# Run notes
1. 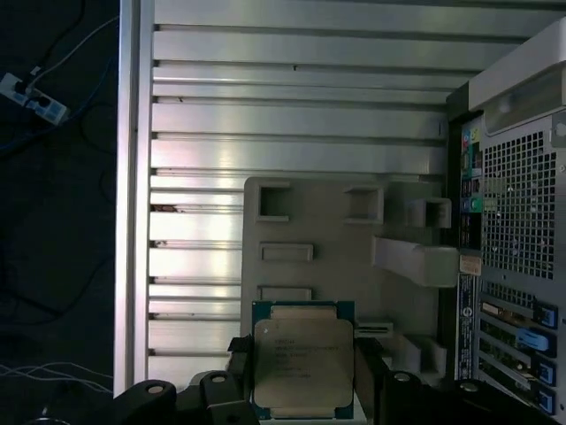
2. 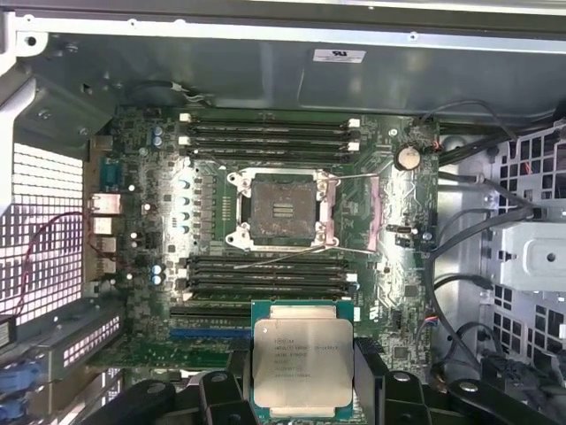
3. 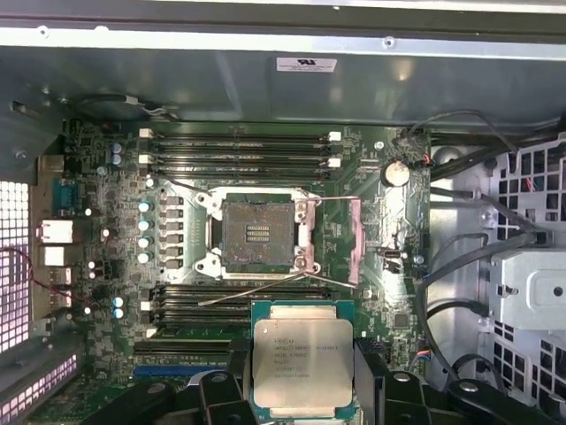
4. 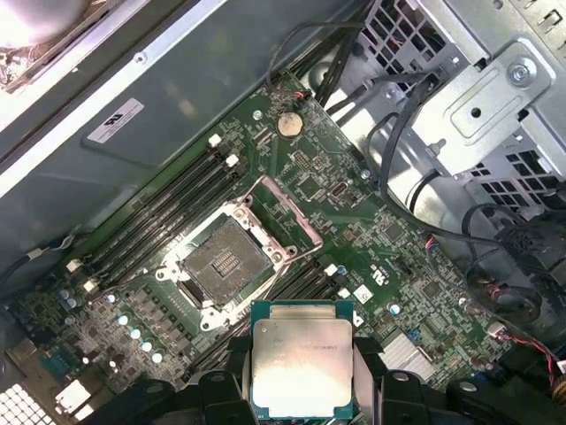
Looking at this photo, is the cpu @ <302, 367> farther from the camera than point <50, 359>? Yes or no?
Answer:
no
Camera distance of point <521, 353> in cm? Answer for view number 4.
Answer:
28.7 cm
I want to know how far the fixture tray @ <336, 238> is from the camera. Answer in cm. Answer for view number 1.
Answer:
38.0 cm
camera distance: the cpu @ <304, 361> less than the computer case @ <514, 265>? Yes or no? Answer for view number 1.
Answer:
yes
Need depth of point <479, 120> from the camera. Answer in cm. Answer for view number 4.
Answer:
21.0 cm
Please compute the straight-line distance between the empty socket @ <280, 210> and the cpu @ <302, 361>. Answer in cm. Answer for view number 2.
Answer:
18.8 cm
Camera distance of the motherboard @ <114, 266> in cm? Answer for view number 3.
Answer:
29.0 cm
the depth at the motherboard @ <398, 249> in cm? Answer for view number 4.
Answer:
29.5 cm
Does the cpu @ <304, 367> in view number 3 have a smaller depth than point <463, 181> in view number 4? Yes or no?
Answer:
yes
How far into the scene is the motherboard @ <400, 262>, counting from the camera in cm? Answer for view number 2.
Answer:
32.7 cm
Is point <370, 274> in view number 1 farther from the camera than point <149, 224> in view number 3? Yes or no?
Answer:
yes
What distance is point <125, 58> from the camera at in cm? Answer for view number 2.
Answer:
21.7 cm
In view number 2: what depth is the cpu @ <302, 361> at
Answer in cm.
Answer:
14.5 cm
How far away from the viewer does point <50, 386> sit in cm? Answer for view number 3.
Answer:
24.5 cm
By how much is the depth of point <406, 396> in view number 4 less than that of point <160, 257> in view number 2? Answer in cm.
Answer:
22.6 cm
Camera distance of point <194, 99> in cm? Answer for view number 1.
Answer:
38.5 cm
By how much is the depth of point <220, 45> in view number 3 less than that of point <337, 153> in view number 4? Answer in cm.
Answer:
15.1 cm
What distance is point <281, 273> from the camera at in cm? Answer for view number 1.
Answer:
37.7 cm
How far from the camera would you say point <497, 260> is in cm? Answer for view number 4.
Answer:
30.5 cm
